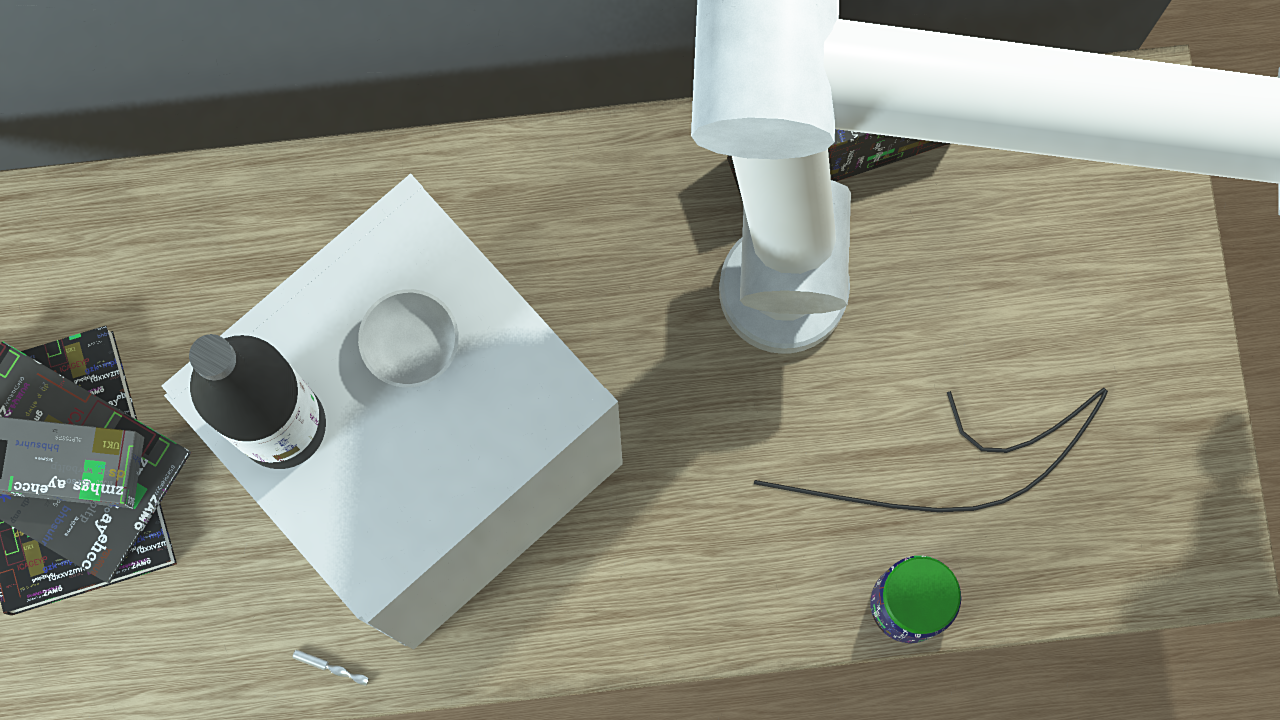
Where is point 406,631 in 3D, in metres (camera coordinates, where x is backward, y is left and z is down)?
(-2.013, 0.215, 0.250)

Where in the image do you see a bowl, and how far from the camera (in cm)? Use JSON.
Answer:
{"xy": [408, 338], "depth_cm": 184.0}

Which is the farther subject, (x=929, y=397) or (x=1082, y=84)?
(x=929, y=397)

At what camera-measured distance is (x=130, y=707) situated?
2147 mm

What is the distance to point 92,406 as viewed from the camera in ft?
7.092

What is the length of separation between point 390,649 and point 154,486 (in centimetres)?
28.2

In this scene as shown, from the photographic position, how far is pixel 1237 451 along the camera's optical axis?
7.191 ft

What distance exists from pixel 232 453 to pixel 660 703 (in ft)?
3.582

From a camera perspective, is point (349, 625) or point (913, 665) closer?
point (349, 625)

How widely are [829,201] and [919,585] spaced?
0.420 metres

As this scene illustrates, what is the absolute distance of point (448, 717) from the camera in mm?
2787

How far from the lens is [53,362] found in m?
2.183

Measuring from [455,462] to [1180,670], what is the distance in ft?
4.347

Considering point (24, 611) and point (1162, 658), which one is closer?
point (24, 611)

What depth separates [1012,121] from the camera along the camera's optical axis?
1537 mm

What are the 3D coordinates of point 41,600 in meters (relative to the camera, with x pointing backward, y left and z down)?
(-2.138, 0.586, 0.235)

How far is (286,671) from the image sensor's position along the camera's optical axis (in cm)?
215.3

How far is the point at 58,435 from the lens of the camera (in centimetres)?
211.6
